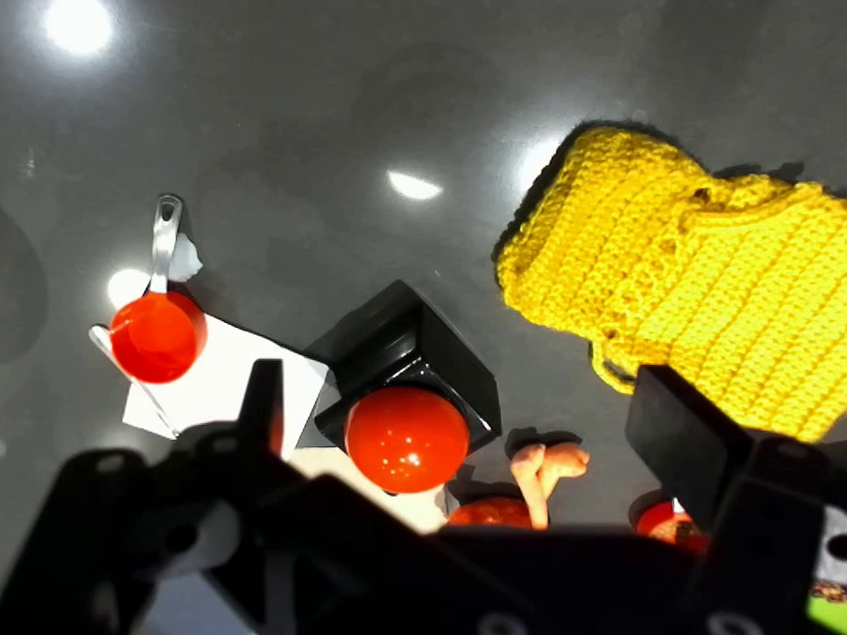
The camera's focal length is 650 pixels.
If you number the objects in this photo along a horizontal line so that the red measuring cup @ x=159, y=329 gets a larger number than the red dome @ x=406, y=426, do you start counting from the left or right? right
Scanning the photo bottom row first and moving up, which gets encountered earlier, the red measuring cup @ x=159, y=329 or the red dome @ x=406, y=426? the red dome
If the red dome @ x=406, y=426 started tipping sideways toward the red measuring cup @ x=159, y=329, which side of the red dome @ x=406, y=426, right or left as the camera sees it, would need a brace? left
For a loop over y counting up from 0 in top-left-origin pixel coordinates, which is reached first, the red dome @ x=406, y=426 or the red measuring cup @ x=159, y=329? the red measuring cup
